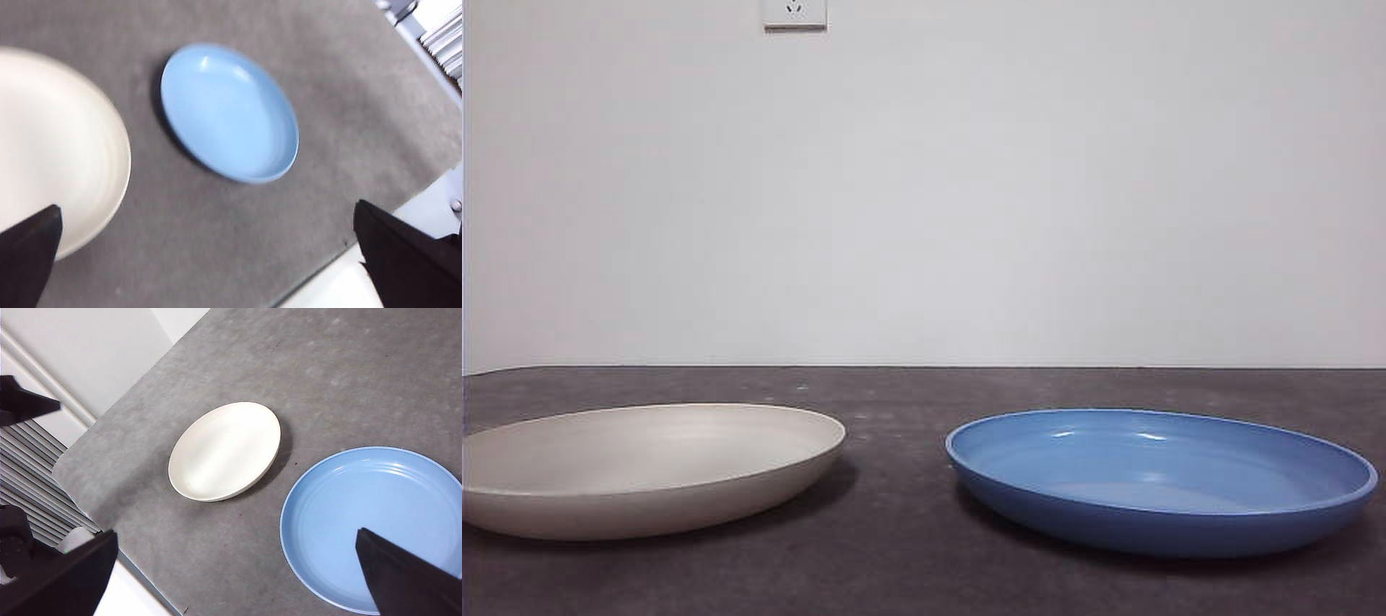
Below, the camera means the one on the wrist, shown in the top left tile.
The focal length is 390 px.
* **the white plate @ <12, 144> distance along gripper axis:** 22 cm.
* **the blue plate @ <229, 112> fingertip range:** 39 cm.
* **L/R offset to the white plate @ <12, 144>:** Left by 18 cm.
